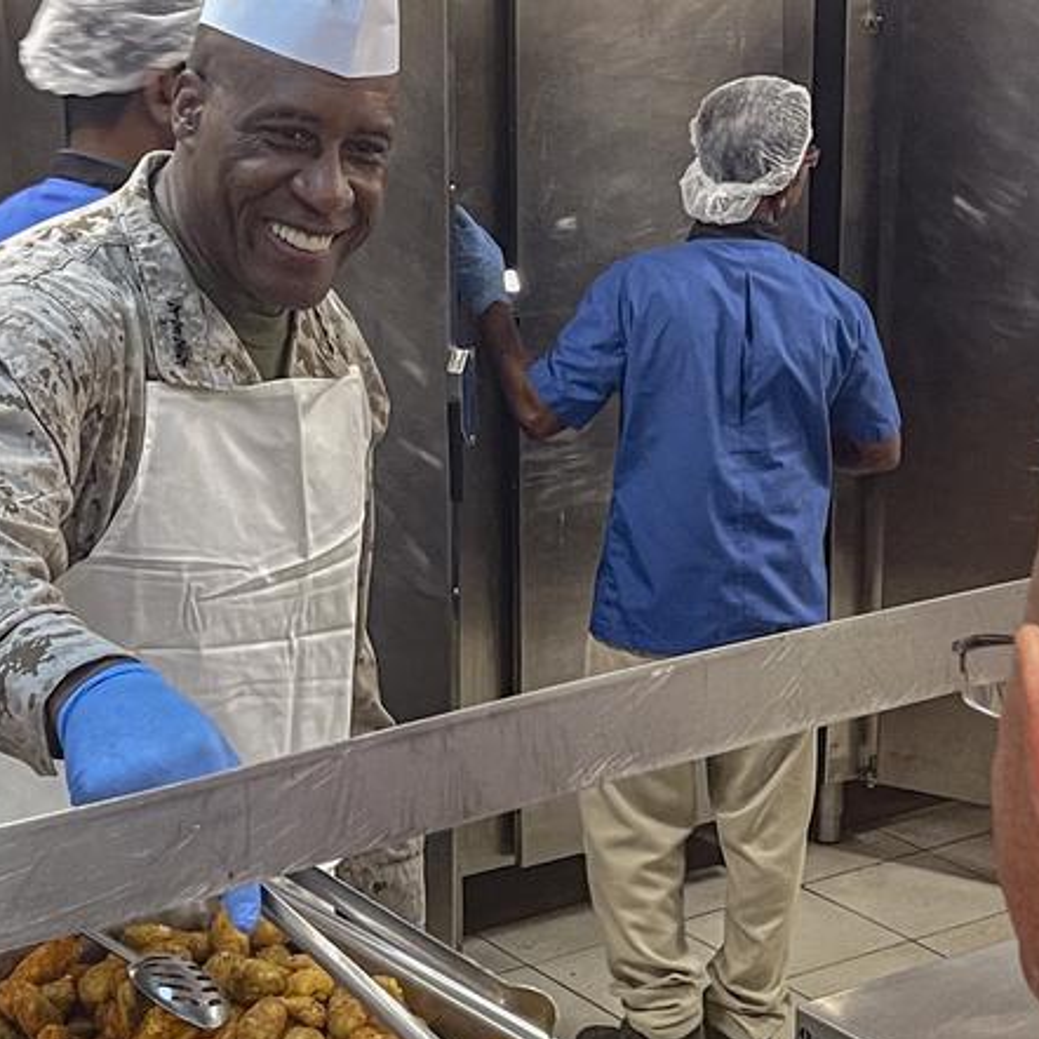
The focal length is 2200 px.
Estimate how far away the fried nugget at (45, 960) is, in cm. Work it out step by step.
Endpoints: (7, 977), (84, 947)
Real size ≈ 6.7 cm
Size in the image = √((84 - 7)² + (977 - 947)²) = 83 px
Depth = focal length · real size / size in the image = 2200 · 6.7 / 83 = 177.6 cm
